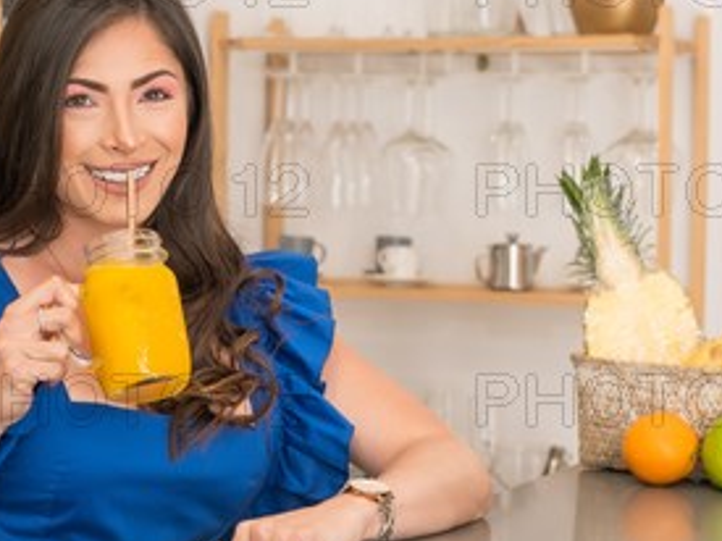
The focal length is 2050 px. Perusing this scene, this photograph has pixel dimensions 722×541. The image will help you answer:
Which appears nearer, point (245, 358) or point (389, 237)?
point (245, 358)

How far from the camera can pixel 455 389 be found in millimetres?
3932

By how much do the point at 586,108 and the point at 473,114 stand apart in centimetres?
23

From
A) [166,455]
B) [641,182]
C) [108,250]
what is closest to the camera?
[108,250]

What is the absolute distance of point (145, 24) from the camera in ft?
7.77

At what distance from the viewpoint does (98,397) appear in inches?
88.0

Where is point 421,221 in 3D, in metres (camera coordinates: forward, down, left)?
(4.00, -0.09, -0.12)

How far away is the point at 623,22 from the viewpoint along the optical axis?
3.60 m

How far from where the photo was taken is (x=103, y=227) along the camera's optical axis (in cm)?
240

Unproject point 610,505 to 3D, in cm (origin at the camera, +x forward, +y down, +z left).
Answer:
(228, 26, -27)

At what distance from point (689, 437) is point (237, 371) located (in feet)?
1.71

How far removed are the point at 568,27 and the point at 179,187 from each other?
4.79 feet

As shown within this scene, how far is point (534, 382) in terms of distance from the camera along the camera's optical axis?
3.93m

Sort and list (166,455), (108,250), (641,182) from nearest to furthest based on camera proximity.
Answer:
(108,250), (166,455), (641,182)

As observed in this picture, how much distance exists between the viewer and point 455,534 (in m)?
2.15

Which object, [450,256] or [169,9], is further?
[450,256]

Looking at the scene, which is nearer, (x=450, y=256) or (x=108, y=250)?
(x=108, y=250)

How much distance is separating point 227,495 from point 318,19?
1947 millimetres

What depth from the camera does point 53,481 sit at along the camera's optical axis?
87.3 inches

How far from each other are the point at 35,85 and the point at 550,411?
183 cm

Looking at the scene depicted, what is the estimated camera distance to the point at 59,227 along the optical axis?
238cm

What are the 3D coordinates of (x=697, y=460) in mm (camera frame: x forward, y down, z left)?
(2416, 221, -389)

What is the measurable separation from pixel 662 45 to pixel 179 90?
1418 millimetres
